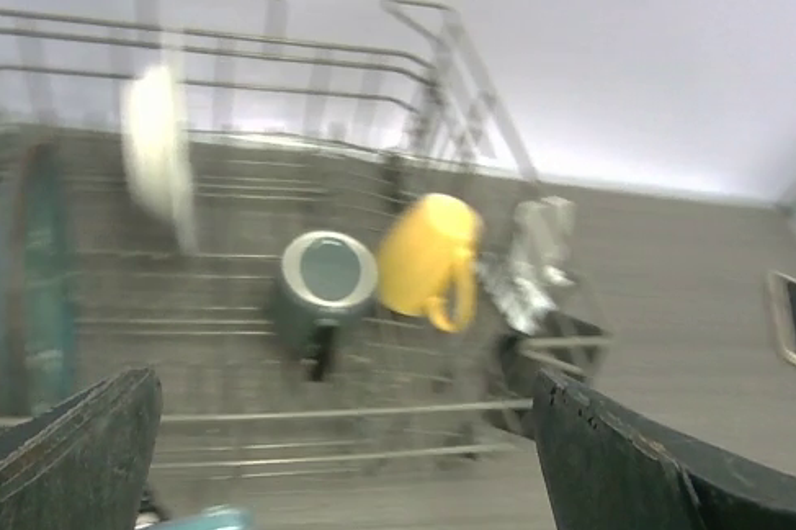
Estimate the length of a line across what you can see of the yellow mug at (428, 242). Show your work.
Physical span: about 11.7 cm
Endpoints: (423, 314), (433, 194)
Span in the image = sqrt((433 - 423)^2 + (314 - 194)^2) = 120 px
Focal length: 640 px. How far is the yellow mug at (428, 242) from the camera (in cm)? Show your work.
Depth = focal length * physical span / span in the image = 640 * 11.7 / 120 = 62.4 cm
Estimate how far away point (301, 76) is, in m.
0.743
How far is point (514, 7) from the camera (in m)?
0.714
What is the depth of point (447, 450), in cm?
48.3
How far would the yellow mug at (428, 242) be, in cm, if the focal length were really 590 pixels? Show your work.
Depth = focal length * physical span / span in the image = 590 * 11.7 / 120 = 57.5 cm
